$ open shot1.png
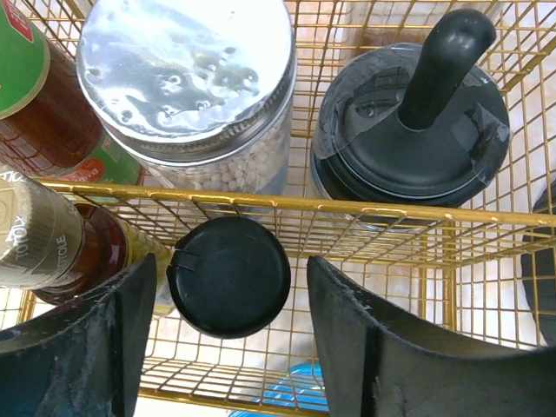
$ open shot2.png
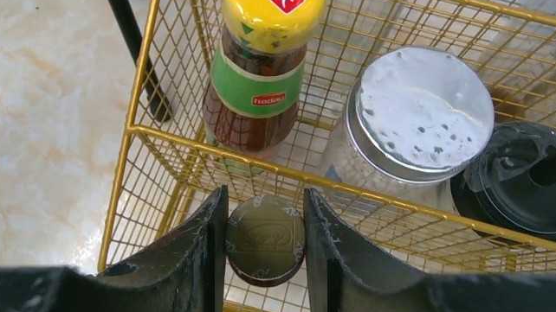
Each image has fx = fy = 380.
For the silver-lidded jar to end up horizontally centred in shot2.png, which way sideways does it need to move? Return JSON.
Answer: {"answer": "left"}
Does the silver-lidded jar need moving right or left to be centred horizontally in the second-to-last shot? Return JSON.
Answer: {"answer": "right"}
